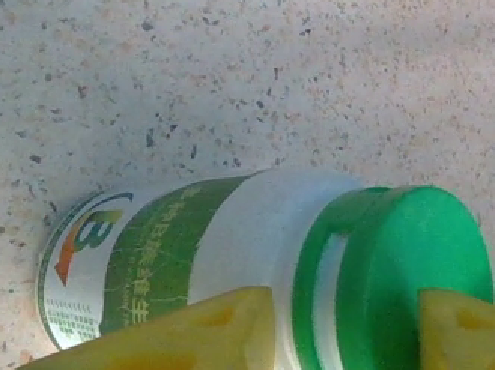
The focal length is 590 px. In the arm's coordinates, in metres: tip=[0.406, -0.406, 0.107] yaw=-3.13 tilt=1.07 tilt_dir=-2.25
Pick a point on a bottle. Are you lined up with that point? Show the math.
Bottle: pixel (182, 235)
Where the gripper would land if lowered straight down: (340, 321)
Offset right in the picture ≈ -0.005 m
Offset up in the picture ≈ 0.014 m
Picture right, in the arm's axes = (cos(yaw), sin(yaw)) = (cos(-3.13), sin(-3.13)) = (-1.000, -0.012)
Picture up, in the arm's axes = (-sin(yaw), cos(yaw)) = (0.012, -1.000)
Move = offset right × picture right + offset up × picture up = -0.005 × (-1.000, -0.012) + 0.014 × (0.012, -1.000) = (0.005, -0.014) m
Target = tip + move = (0.406, -0.406) + (0.005, -0.014) = (0.411, -0.420) m
Distance to move = √(0.005² + (-0.014)²) = 0.015 m
Lined up (within 0.02 m)? 0.015 < 0.02, so yes
